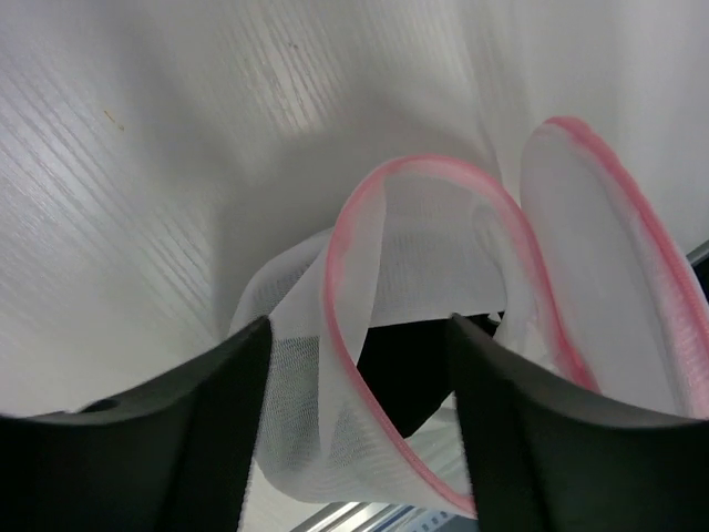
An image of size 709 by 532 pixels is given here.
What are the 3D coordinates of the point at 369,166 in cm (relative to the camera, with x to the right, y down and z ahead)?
(0.4, -5.0, 21.4)

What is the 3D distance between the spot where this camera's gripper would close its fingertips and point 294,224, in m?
0.081

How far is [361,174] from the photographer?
0.704 feet

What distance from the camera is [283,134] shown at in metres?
0.190

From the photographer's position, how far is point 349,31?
0.181m

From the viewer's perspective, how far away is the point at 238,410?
110mm

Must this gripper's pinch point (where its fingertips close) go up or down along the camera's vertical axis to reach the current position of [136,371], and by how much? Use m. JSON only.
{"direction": "down", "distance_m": 0.033}

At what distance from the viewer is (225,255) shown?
205 mm

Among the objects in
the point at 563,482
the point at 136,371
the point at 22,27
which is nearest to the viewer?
the point at 563,482

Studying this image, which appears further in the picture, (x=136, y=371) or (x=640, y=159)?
(x=640, y=159)

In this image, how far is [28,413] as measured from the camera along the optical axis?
0.202 metres

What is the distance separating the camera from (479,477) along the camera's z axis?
110 mm

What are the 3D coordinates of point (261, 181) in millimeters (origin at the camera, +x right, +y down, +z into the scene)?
(-45, -39, 196)

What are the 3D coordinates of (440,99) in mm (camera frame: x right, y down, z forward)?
(39, -83, 213)

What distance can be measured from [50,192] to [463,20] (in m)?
0.190

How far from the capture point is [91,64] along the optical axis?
15.1 centimetres

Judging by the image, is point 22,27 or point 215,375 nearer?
point 215,375

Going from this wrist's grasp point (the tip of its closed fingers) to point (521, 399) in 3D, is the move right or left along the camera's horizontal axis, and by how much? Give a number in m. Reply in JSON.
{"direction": "right", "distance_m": 0.031}

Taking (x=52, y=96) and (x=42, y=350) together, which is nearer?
(x=52, y=96)

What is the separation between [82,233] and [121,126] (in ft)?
0.154

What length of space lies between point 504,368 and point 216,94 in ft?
0.486

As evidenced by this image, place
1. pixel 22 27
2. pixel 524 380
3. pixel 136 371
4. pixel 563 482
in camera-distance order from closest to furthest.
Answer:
1. pixel 563 482
2. pixel 524 380
3. pixel 22 27
4. pixel 136 371

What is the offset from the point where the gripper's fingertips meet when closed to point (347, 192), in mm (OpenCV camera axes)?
(-5, -56, 67)

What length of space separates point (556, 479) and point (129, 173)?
177mm

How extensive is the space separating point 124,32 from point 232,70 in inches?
1.49

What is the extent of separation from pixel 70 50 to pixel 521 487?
0.185 metres

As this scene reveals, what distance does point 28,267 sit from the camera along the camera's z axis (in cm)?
17.3
